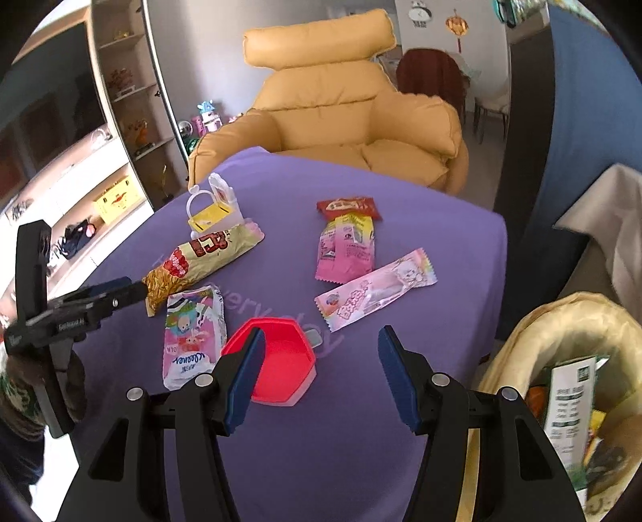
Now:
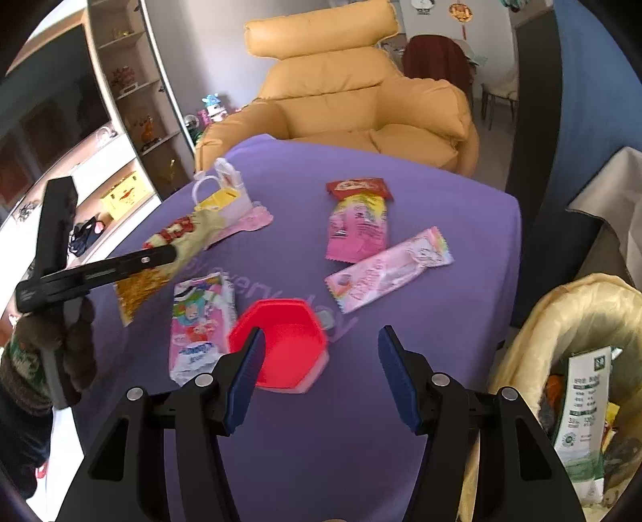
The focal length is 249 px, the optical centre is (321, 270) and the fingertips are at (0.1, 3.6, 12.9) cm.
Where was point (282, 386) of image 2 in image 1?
[273, 400]
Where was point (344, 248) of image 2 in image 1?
[333, 269]
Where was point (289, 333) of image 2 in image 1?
[279, 350]
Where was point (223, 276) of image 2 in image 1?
[214, 290]
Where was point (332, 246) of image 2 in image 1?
[321, 266]
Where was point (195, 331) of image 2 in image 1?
[187, 341]
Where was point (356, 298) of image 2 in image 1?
[344, 318]
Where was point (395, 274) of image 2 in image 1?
[380, 295]
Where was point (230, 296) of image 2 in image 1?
[220, 310]
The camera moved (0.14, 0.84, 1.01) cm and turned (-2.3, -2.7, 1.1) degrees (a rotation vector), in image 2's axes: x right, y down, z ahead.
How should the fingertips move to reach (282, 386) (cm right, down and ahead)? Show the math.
In image 1: (273, 400)
Lens distortion: too large to triangulate
Depth by eye ≈ 14.3 cm
Right of the camera ≈ -2.5 cm
Down from the camera ≈ 7.3 cm
From the fingertips = (right, down, depth) - fingertips = (-2.5, 7.3, 14.3) - (0.1, 3.6, 12.9) = (-2.6, 3.7, 1.4) cm
Between the fingers? no
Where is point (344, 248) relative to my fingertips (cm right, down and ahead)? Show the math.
In image 1: (333, 269)
Lens distortion: small
Without the rotation = (333, 269) rotated by (2.3, 2.7, -1.1) degrees = (345, 259)
Parallax in y = 259 - 248 = 11 px
Pixels from centre = 259 - 270 = -11 px
Depth = (focal length * move down - pixels from centre * move ahead) / parallax = (249 * 0.84 - (-11) * 1.01) / 11 = (209.16 - (-11.11)) / 11 = 220.27 / 11 = 20.0 cm
Right of the camera = (x - centre x) * depth / focal length = (344 - 321) * 20.0 / 249 = 1.8 cm
Down from the camera = (y - centre y) * depth / focal length = (248 - 270) * 20.0 / 249 = -1.8 cm
From the fingertips = (right, down, depth) - fingertips = (1.8, -1.8, 20.0) - (0.1, 3.6, 12.9) = (1.7, -5.4, 7.1) cm
Between the fingers? no
